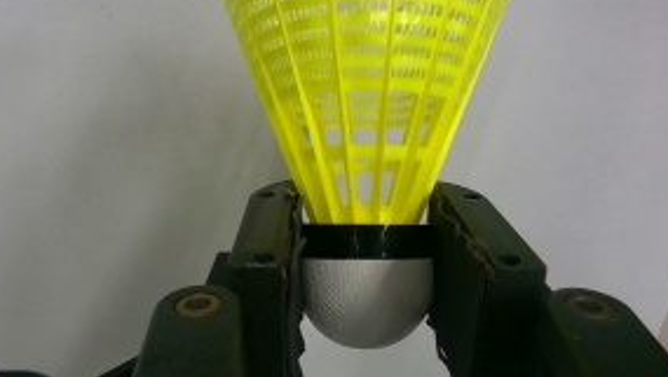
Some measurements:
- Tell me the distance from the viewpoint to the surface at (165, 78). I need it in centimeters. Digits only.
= 16.1
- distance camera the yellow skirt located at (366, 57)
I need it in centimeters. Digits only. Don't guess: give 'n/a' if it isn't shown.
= 7.2
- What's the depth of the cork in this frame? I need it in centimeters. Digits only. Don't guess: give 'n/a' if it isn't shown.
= 8.1
